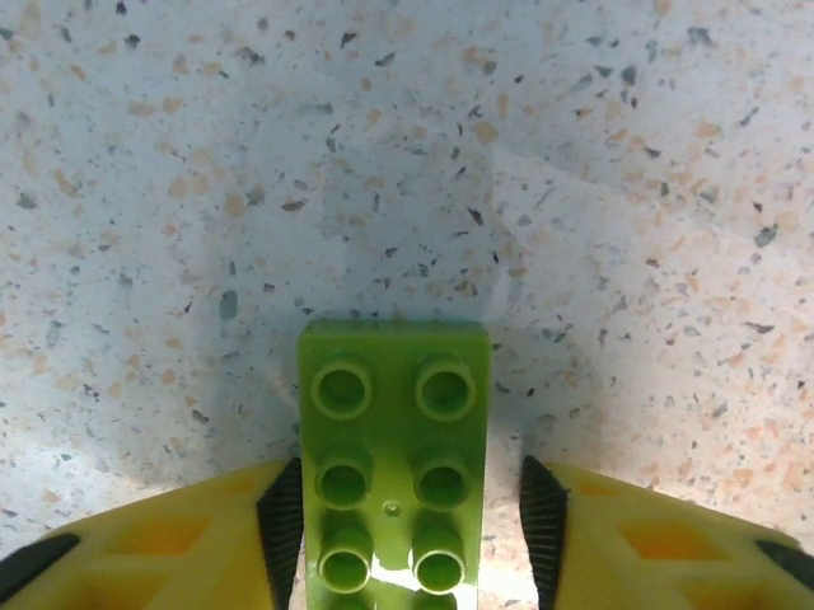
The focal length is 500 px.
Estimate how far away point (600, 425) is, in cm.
9.2
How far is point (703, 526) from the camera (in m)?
0.065
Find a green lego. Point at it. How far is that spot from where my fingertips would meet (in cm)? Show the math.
Where the fingertips would meet: at (413, 486), depth: about 9.3 cm
Green lego: at (394, 393), depth: about 8.1 cm
Ahead = object depth - fingertip depth = 8.1 - 9.3 = -1.2 cm
Right of the fingertips: about -0.3 cm
Down from the fingertips: about -2.0 cm
Distance = sqrt(ahead^2 + right^2 + down^2) = sqrt((-1.2)^2 + (-0.3)^2 + (-2.0)^2) = 2.4 cm
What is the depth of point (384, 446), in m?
0.084
